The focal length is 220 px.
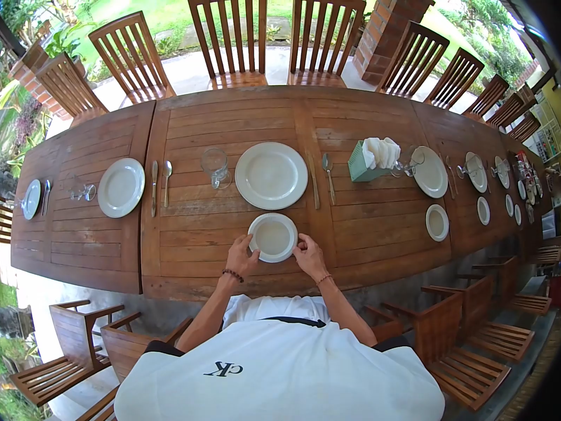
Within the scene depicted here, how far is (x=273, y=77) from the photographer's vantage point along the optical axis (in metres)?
1.747

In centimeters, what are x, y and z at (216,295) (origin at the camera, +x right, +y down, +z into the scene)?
(-14.1, 19.3, 44.3)

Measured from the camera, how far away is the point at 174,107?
0.720 metres

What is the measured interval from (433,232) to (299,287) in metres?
0.563

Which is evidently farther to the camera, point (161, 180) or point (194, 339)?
point (161, 180)

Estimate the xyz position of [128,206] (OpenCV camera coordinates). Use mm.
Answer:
(-510, -14, 600)

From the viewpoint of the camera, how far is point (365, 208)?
0.693 m

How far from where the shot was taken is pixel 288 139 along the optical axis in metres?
0.722

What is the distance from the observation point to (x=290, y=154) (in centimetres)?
68.2

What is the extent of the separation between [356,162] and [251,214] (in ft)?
1.215

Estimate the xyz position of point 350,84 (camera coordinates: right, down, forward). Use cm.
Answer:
(73.3, -125.5, 182.9)

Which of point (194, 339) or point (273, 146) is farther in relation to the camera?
point (273, 146)

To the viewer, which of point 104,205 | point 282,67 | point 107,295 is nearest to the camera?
point 104,205

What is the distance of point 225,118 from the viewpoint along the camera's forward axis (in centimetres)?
72.1

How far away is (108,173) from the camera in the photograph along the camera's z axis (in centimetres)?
60.1

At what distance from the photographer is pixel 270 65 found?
5.913ft

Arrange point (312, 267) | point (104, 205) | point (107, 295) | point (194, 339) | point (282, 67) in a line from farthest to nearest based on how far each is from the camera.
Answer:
point (282, 67), point (107, 295), point (104, 205), point (312, 267), point (194, 339)

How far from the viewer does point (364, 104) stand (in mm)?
775

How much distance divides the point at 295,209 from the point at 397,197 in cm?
38.9

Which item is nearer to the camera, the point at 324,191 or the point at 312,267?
the point at 312,267

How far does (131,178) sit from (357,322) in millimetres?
797

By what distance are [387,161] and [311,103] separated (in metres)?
0.390

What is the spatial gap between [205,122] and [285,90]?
0.341 metres
